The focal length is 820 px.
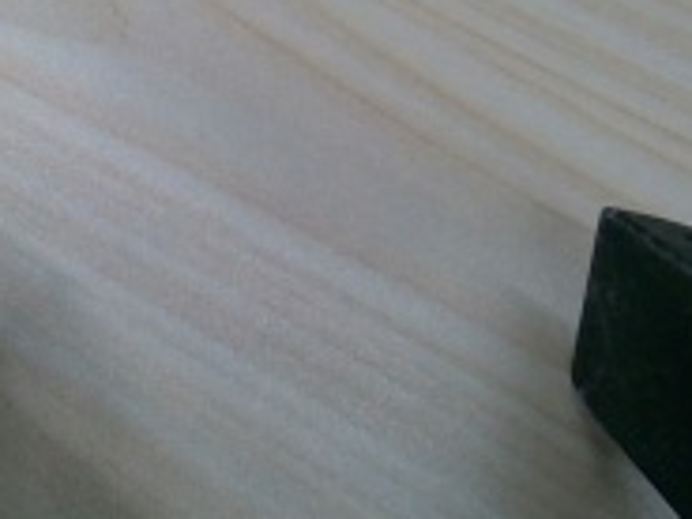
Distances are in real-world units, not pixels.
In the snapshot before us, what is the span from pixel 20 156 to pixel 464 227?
6.4 centimetres

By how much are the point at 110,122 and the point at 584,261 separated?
0.228 feet

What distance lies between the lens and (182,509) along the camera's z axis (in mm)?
97

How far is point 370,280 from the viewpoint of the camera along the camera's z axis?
113 millimetres

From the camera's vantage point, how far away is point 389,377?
4.26 inches

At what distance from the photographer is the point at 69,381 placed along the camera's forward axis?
100mm

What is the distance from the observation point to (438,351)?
111 mm

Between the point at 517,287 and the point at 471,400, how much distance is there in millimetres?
17

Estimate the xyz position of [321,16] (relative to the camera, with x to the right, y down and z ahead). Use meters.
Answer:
(-0.004, -0.039, 0.131)

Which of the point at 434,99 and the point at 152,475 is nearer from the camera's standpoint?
the point at 152,475

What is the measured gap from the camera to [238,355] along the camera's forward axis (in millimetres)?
106

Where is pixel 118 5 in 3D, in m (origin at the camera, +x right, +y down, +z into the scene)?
(-0.036, -0.041, 0.125)

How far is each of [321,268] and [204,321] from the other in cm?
1.8

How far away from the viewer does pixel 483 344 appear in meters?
0.113

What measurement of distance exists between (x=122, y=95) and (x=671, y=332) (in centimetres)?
7.8

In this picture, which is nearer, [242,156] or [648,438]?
[648,438]

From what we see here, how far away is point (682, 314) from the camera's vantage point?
0.083 meters

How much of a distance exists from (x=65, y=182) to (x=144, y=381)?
31 millimetres

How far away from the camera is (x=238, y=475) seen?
100mm

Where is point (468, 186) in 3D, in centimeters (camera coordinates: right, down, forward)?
(1.7, -1.1, 12.2)
